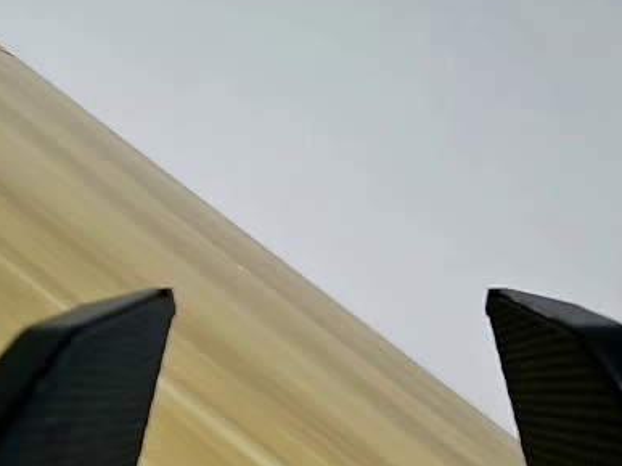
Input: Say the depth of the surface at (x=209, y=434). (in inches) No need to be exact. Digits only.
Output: 10
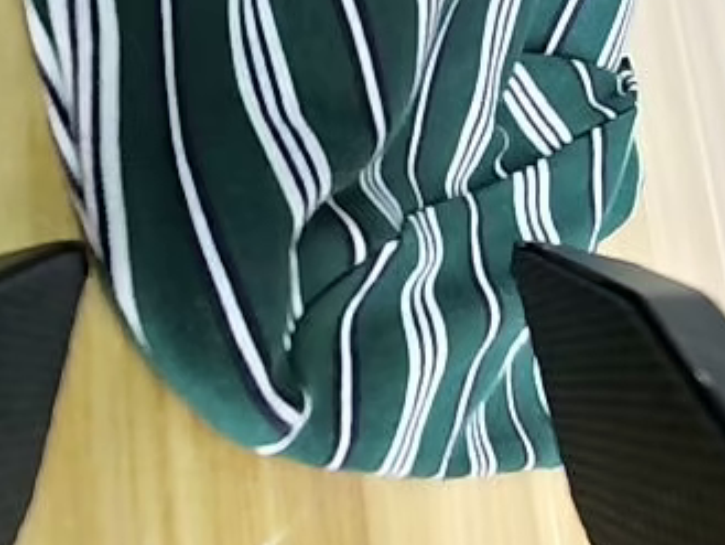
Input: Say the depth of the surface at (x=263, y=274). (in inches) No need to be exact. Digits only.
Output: 5
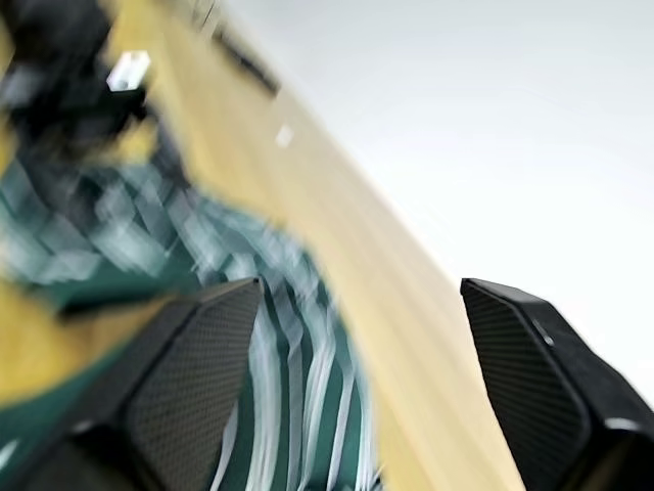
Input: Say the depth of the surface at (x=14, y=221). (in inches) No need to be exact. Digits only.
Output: 7
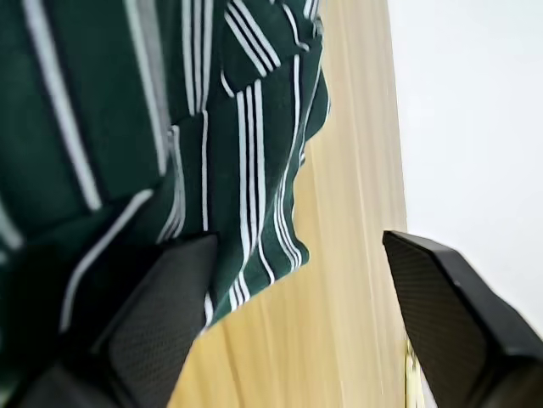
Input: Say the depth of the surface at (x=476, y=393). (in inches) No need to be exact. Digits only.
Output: 2
